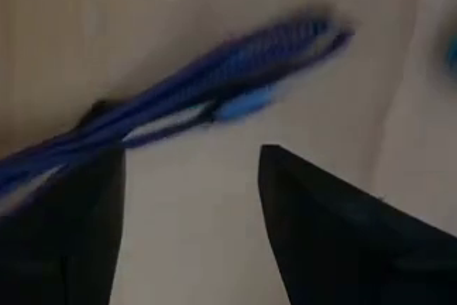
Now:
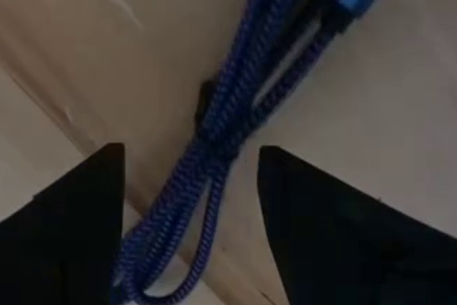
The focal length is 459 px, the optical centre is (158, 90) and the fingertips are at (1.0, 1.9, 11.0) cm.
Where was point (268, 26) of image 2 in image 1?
[179, 94]
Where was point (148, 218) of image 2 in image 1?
out of view
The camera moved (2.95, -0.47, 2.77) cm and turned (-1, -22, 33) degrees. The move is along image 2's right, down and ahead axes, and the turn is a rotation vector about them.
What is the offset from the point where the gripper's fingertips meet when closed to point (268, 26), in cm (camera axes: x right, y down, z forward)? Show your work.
Match in image 1: (179, 94)
Lens distortion: small
Corrected for the turn = (179, 94) rotated by (1, 22, -33) degrees = (354, 20)
Shift in x = 354 - 268 = 86 px
Pixels from centre = 354 - 158 = 196 px
Depth = (focal length * move right - pixels from centre * move ahead) / shift = (459 * 2.95 - 196 * 2.77) / 86 = (1354.05 - 542.92) / 86 = 811.13 / 86 = 9.4 cm
Right of the camera = (x - centre x) * depth / focal length = (268 - 158) * 9.4 / 459 = 2.3 cm
Down from the camera = (y - centre y) * depth / focal length = (26 - 90) * 9.4 / 459 = -1.3 cm
Offset = (right, down, depth) - fingertips = (2.3, -1.3, 9.4) - (1.0, 1.9, 11.0) = (1.3, -3.2, -1.6) cm
Would closing now pinch that exact spot? no
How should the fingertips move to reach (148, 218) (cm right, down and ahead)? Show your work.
Match in image 1: out of view, so can't triangulate
Estimated depth ~ 12.7 cm
Right of the camera = (x - centre x) * depth / focal length = (148 - 158) * 12.7 / 459 = -0.3 cm
Down from the camera = (y - centre y) * depth / focal length = (218 - 90) * 12.7 / 459 = 3.5 cm
Offset = (right, down, depth) - fingertips = (-0.3, 3.5, 12.7) - (1.0, 1.9, 11.0) = (-1.3, 1.6, 1.7) cm
Would closing now pinch that exact spot? no
